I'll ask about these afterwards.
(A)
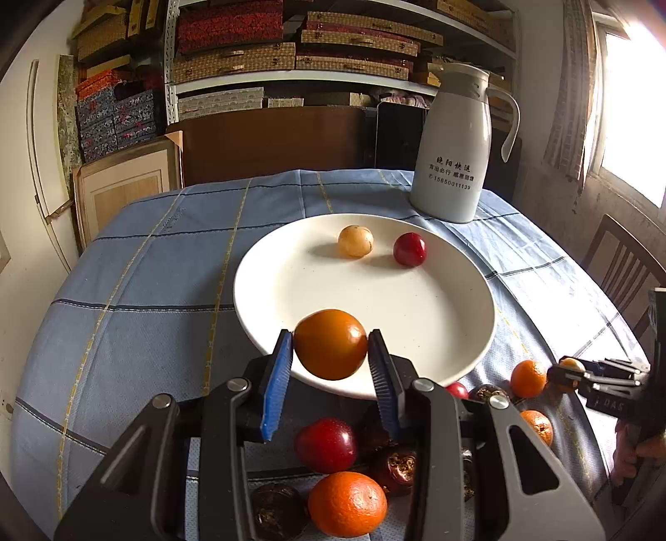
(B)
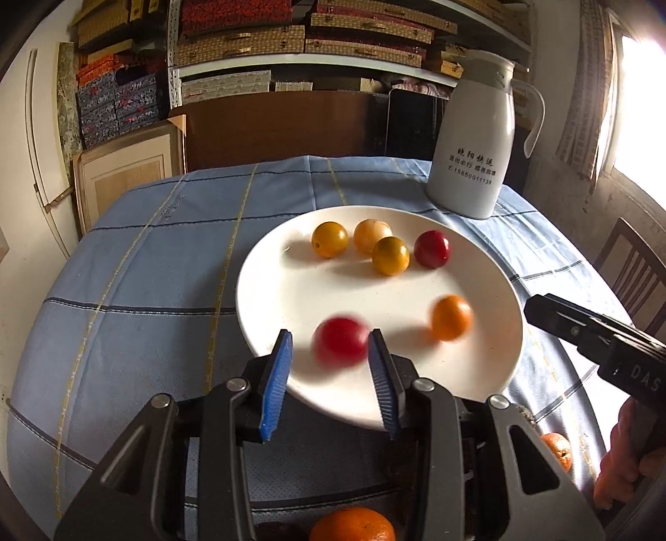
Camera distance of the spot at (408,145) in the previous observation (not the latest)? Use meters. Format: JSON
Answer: {"estimate_m": 1.028}
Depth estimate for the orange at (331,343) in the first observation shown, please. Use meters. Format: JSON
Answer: {"estimate_m": 0.111}
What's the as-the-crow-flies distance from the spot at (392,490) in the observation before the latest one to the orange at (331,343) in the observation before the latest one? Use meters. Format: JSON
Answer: {"estimate_m": 0.109}
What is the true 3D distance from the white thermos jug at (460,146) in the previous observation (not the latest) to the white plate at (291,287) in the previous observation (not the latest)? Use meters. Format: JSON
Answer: {"estimate_m": 0.355}
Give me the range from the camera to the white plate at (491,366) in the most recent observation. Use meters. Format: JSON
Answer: {"estimate_m": 0.163}
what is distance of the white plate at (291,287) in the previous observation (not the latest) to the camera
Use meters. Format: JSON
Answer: {"estimate_m": 0.261}
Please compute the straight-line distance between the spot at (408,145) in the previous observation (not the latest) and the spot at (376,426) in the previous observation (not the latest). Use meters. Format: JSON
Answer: {"estimate_m": 1.175}
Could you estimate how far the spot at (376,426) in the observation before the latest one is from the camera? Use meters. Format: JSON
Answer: {"estimate_m": 0.131}
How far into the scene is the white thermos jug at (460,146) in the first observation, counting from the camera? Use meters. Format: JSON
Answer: {"estimate_m": 0.350}
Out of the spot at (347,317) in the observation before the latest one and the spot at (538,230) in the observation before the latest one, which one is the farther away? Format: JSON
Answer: {"estimate": "spot at (538,230) in the observation before the latest one"}
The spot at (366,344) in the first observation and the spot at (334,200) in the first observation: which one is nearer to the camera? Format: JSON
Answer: {"estimate": "spot at (366,344) in the first observation"}
